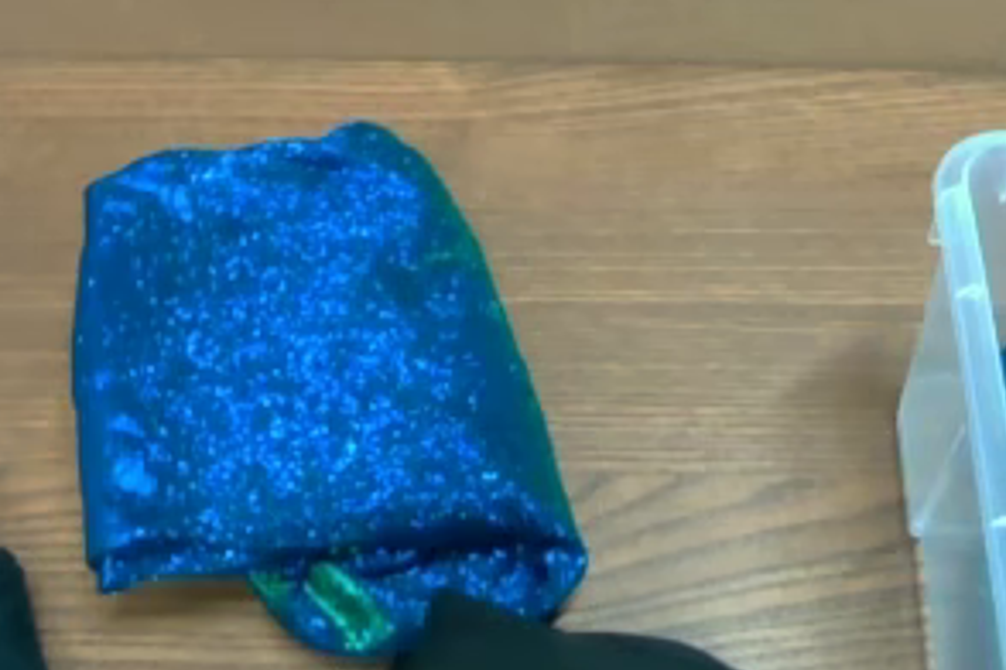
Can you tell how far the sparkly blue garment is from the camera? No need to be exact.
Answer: 40 cm
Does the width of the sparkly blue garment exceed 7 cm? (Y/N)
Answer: Y
